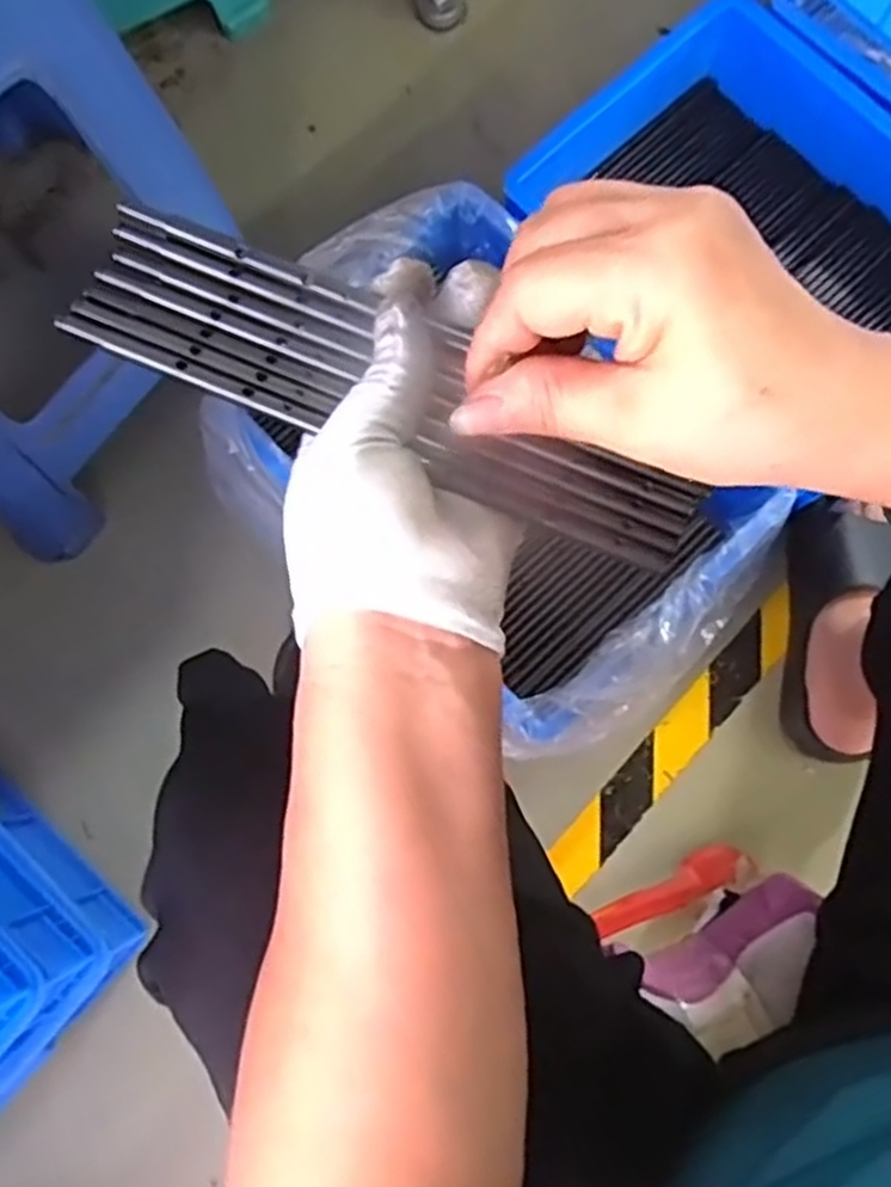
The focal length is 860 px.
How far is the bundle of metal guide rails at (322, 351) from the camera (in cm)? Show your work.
Edges: (97, 269), (694, 515)
Physical size ~ 22.5 cm
Apparent size = sqrt((694 - 97)**2 + (515 - 269)**2) = 646 px
Distance from the camera = focal length * physical size / apparent size = 860 * 22.5 / 646 = 30.0 cm
